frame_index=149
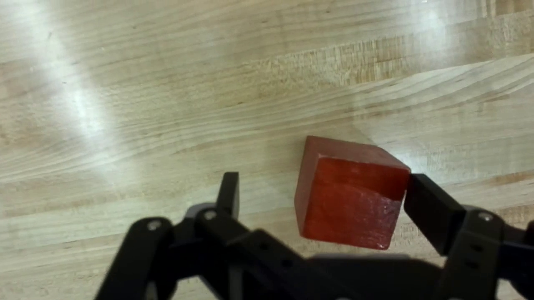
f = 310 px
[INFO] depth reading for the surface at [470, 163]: 211 millimetres.
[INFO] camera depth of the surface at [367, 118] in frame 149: 204 millimetres.
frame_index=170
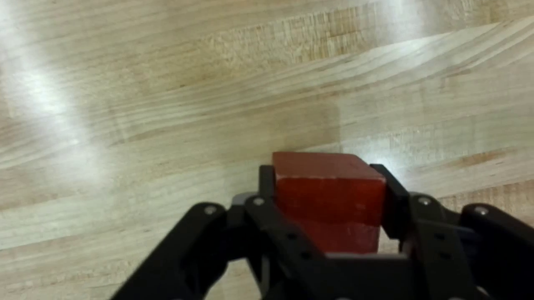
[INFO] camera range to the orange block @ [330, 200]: 142 millimetres.
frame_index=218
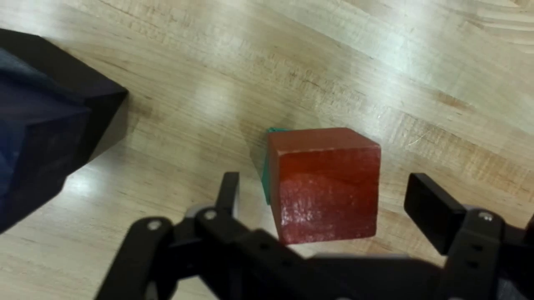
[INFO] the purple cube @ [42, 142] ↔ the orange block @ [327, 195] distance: 127 millimetres.
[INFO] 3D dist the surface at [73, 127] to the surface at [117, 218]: 123 millimetres.
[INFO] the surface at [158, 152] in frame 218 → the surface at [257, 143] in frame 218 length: 77 millimetres.
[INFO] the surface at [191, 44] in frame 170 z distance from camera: 177 millimetres.
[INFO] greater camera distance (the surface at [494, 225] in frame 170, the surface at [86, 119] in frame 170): The surface at [86, 119] in frame 170.
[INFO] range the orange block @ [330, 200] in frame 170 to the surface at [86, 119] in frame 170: 150 millimetres.
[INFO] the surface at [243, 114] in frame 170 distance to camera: 187 millimetres.
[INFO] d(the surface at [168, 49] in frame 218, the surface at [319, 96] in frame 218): 117 millimetres.
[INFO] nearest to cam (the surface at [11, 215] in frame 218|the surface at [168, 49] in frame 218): The surface at [11, 215] in frame 218.
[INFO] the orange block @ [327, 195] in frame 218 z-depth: 151 millimetres.
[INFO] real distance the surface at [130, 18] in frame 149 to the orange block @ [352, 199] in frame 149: 177 millimetres.
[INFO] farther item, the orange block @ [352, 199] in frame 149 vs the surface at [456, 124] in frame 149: The surface at [456, 124] in frame 149.
